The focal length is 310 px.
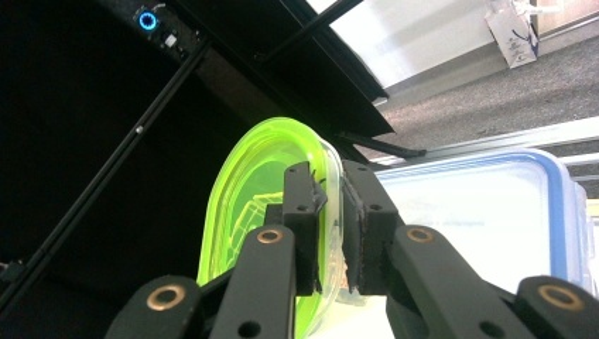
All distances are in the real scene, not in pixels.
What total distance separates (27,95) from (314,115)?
103.3 cm

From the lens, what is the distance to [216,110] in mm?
1305

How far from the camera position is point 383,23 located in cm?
151.8

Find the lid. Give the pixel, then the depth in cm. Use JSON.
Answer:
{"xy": [486, 218], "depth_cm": 13.7}

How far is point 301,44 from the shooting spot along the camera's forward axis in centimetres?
114.5

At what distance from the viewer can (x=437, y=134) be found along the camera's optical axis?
4.788ft

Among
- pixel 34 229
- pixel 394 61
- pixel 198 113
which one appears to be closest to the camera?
pixel 34 229

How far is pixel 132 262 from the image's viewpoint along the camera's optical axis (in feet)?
3.426

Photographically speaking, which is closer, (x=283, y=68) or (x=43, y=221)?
(x=43, y=221)

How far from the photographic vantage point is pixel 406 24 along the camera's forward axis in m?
1.484

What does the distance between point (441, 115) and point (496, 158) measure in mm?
1509

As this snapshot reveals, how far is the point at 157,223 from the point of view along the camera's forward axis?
1.103 metres

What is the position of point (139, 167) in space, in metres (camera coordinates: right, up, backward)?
(-0.559, 0.006, -1.071)

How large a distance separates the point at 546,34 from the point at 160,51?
1.596 m

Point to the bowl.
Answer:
(262,184)

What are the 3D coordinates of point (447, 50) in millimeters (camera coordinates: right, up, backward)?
(737, 592, -1519)

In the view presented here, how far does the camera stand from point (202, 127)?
1255 mm

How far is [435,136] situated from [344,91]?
51.4 cm

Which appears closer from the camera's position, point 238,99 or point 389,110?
point 238,99
